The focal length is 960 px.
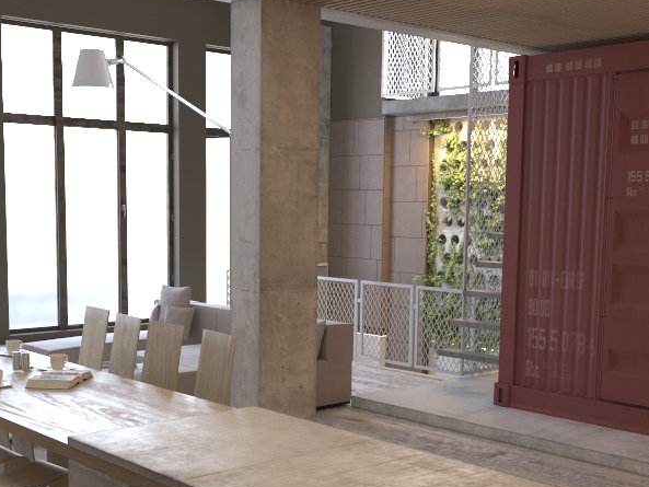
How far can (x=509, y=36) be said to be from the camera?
790cm

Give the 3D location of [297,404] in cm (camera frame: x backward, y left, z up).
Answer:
(-676, 20, -115)

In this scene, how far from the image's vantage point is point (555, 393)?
27.0ft

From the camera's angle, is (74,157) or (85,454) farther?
(74,157)

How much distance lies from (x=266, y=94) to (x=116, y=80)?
7.95 meters

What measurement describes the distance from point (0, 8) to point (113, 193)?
290 cm

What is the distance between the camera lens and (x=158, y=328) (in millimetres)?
5791

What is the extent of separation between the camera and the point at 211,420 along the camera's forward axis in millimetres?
4339

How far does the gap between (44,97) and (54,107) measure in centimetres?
18

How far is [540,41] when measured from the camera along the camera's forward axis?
809cm

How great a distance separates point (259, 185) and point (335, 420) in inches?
110

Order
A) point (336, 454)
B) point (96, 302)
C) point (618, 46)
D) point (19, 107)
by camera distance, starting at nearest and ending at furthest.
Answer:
1. point (336, 454)
2. point (618, 46)
3. point (19, 107)
4. point (96, 302)

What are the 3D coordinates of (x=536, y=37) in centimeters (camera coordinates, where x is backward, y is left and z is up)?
(-794, -171, 165)

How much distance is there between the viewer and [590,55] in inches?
314

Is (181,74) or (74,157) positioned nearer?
(74,157)

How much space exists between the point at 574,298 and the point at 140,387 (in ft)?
13.9

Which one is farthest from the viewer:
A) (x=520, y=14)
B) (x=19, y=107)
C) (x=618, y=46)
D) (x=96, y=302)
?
(x=96, y=302)

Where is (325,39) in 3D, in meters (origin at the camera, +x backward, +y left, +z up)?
(-14.60, -0.01, 3.01)

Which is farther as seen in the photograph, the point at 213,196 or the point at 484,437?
the point at 213,196

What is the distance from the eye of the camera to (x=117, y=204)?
45.8ft

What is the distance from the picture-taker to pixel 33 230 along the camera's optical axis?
13.1 m

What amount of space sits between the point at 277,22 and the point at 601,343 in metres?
3.75

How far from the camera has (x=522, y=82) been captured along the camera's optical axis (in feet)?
27.8
